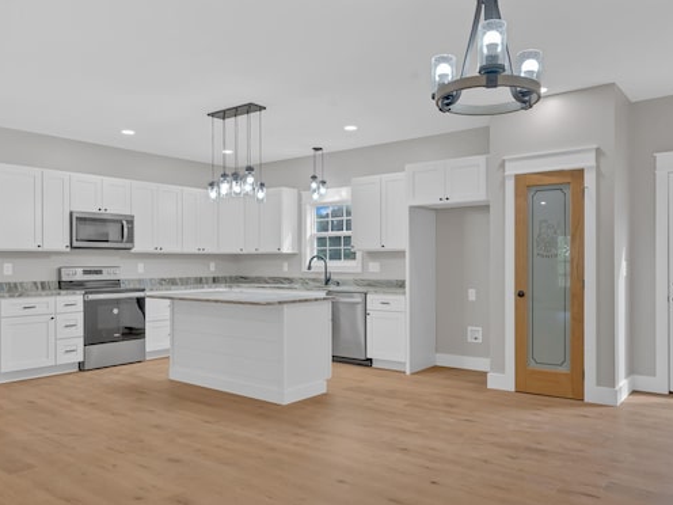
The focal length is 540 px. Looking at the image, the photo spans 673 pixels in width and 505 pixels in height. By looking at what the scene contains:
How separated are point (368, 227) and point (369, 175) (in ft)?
2.41

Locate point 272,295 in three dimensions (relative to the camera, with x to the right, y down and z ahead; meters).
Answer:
(-0.62, 0.41, 5.22)

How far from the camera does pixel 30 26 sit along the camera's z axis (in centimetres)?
345

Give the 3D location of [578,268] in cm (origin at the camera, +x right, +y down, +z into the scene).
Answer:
(208, 13, 457)

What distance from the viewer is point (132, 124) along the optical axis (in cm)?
579

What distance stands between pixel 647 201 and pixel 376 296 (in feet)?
9.36

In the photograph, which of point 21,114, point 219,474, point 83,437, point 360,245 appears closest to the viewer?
point 219,474

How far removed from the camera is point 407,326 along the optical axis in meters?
5.80

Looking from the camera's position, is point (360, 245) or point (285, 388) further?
point (360, 245)

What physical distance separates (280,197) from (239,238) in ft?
3.00

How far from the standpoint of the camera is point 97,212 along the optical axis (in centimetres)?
635

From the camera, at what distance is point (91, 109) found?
17.2 ft

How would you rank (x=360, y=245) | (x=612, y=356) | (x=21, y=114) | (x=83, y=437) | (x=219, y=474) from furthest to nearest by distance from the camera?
1. (x=360, y=245)
2. (x=21, y=114)
3. (x=612, y=356)
4. (x=83, y=437)
5. (x=219, y=474)

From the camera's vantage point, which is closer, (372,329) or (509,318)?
(509,318)

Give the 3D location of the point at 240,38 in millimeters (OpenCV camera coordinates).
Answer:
(-628, -1406, 3621)

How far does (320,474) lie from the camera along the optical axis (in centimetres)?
301

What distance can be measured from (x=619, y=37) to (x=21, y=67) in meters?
4.26

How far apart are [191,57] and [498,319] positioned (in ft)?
11.3

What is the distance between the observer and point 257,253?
25.1ft

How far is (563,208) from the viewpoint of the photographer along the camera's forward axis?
4.67 metres

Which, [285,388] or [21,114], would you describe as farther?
[21,114]

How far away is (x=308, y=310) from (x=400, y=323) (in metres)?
1.60

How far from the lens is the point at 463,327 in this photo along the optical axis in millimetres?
6084
